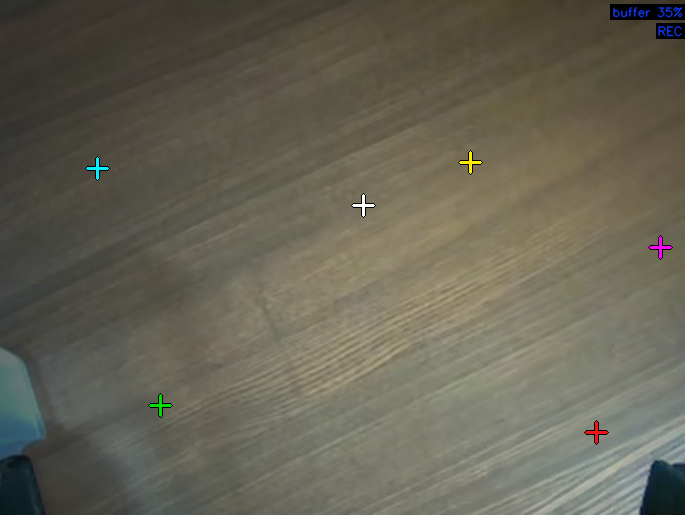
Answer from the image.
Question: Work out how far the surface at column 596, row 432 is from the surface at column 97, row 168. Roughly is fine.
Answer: roughly 391 mm

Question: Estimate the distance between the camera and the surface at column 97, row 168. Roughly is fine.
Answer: roughly 470 mm

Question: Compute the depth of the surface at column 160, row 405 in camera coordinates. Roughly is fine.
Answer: roughly 413 mm

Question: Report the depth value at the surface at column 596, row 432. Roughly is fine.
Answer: roughly 386 mm

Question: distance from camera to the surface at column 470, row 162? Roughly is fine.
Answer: roughly 448 mm

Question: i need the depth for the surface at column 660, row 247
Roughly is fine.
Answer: roughly 418 mm

